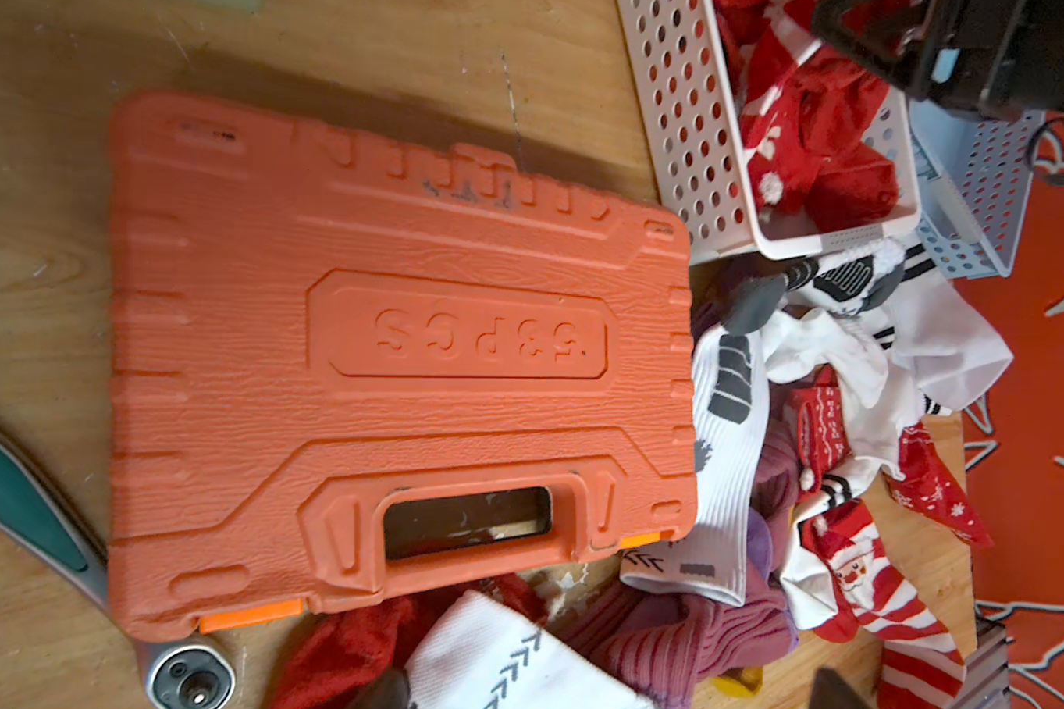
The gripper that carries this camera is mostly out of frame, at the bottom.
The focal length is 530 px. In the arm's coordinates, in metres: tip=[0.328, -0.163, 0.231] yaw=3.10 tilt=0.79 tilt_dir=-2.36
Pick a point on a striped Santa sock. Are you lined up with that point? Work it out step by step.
Striped Santa sock: pixel (880, 600)
Spot straight below the gripper: (374, 533)
Error right in the picture ≈ 0.396 m
Error up in the picture ≈ -0.085 m
Picture right, in the arm's axes = (cos(yaw), sin(yaw)) = (cos(3.10), sin(3.10)) = (-0.999, 0.042)
Picture up, in the arm's axes = (-sin(yaw), cos(yaw)) = (-0.042, -0.999)
Move = error right × picture right + error up × picture up = 0.396 × (-0.999, 0.042) + (-0.085) × (-0.042, -0.999) = (-0.392, 0.102) m
New position = tip + move = (0.328, -0.163) + (-0.392, 0.102) = (-0.064, -0.061) m
Distance to move = √((-0.392)² + 0.102²) = 0.405 m
Lined up (within 0.02 m)? 0.405 ≥ 0.02, so no
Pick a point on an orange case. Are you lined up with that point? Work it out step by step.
Orange case: pixel (396, 321)
Spot straight below the gripper: (374, 533)
Error right in the picture ≈ -0.004 m
Error up in the picture ≈ 0.092 m
Picture right, in the arm's axes = (cos(yaw), sin(yaw)) = (cos(3.10), sin(3.10)) = (-0.999, 0.042)
Picture up, in the arm's axes = (-sin(yaw), cos(yaw)) = (-0.042, -0.999)
Move = error right × picture right + error up × picture up = -0.004 × (-0.999, 0.042) + 0.092 × (-0.042, -0.999) = (0.000, -0.092) m
New position = tip + move = (0.328, -0.163) + (0.000, -0.092) = (0.328, -0.255) m
Distance to move = √(0.000² + (-0.092)²) = 0.092 m
Lined up (within 0.02 m)? 0.092 ≥ 0.02, so no
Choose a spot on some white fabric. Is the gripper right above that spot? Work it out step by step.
White fabric: pixel (499, 682)
Spot straight below the gripper: (374, 533)
Error right in the picture ≈ 0.053 m
Error up in the picture ≈ -0.068 m
Picture right, in the arm's axes = (cos(yaw), sin(yaw)) = (cos(3.10), sin(3.10)) = (-0.999, 0.042)
Picture up, in the arm's axes = (-sin(yaw), cos(yaw)) = (-0.042, -0.999)
Move = error right × picture right + error up × picture up = 0.053 × (-0.999, 0.042) + (-0.068) × (-0.042, -0.999) = (-0.050, 0.070) m
New position = tip + move = (0.328, -0.163) + (-0.050, 0.070) = (0.278, -0.093) m
Distance to move = √((-0.050)² + 0.070²) = 0.086 m
Lined up (within 0.02 m)? 0.086 ≥ 0.02, so no
